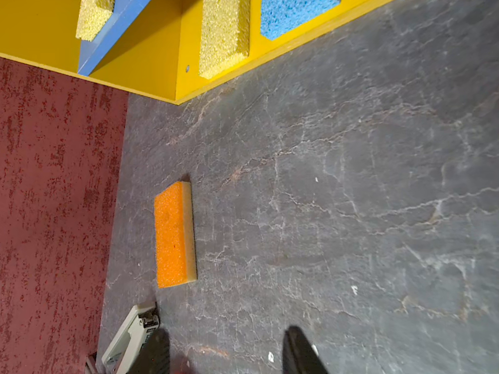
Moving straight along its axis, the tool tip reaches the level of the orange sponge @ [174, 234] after 0.264 m.
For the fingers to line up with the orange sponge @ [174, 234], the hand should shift 0.059 m left.
